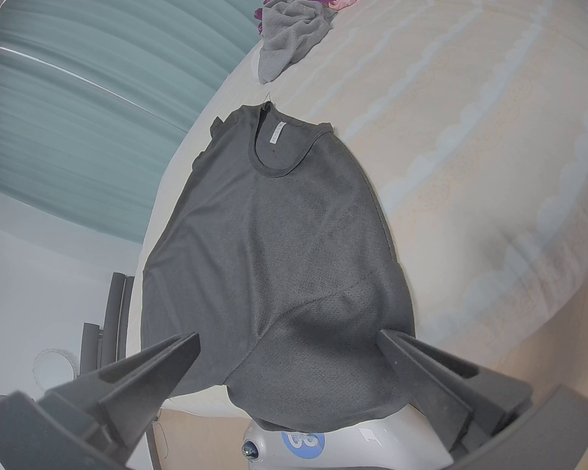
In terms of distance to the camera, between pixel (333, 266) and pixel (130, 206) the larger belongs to pixel (130, 206).
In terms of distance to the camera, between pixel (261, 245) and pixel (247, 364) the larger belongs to pixel (261, 245).
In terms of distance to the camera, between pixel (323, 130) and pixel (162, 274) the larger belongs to pixel (162, 274).
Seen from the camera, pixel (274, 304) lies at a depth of 149 millimeters.
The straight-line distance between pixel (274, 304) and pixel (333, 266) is 58 millimeters.
